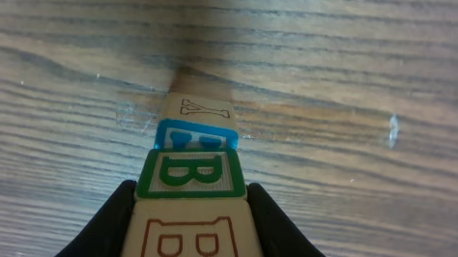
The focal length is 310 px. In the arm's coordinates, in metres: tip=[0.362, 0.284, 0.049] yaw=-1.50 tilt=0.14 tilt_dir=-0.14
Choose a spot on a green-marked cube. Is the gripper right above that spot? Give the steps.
Green-marked cube: pixel (183, 173)
Spot straight below the gripper: (197, 126)
Gap right in the picture ≈ -0.004 m
Gap up in the picture ≈ 0.010 m, ignoring height (the point only appears below the landing spot because of the viewpoint)
Picture right, in the arm's axes = (cos(yaw), sin(yaw)) = (cos(-1.50), sin(-1.50)) = (0.071, -0.997)
Picture up, in the arm's axes = (-sin(yaw), cos(yaw)) = (0.997, 0.071)
Move = gap right × picture right + gap up × picture up = -0.004 × (0.071, -0.997) + 0.010 × (0.997, 0.071) = (0.010, 0.005) m
Goal = tip + move = (0.362, 0.284) + (0.010, 0.005) = (0.372, 0.289) m
Distance to move = √(0.010² + 0.005²) = 0.011 m
Lined up (within 0.02 m)? 0.011 < 0.02, so yes
